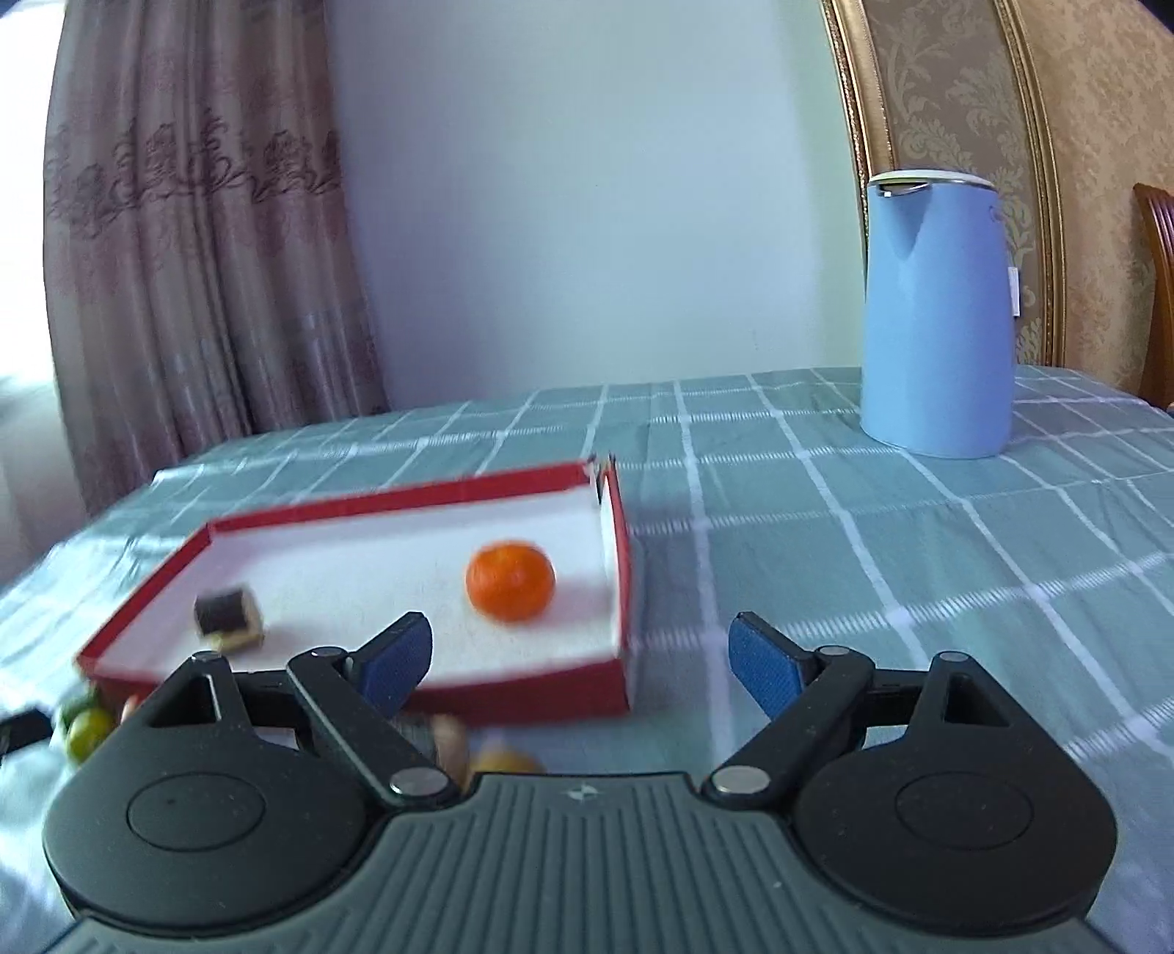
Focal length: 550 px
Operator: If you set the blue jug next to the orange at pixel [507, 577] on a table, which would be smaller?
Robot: the orange
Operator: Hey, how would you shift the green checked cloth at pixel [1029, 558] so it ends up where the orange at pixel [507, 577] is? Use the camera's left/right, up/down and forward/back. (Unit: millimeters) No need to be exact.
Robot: 292 mm left / 3 mm down / 23 mm forward
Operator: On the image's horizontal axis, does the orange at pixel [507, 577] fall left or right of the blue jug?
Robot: left
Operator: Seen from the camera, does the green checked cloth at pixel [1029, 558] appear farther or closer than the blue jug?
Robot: closer
